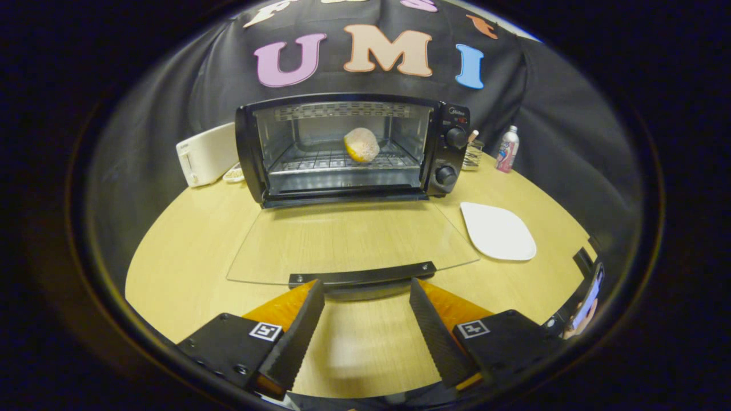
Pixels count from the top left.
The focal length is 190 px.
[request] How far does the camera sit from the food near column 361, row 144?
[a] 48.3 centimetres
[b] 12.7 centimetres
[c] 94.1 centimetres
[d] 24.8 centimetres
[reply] d
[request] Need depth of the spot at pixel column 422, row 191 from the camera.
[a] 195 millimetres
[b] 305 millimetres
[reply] b
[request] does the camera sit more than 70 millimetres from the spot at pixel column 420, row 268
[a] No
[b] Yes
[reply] b
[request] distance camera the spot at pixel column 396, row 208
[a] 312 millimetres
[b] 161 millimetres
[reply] a
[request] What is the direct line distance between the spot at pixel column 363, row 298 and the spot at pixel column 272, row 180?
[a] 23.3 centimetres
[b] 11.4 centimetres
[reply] a
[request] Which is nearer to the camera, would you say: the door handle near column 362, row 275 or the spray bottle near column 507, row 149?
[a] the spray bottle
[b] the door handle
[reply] b
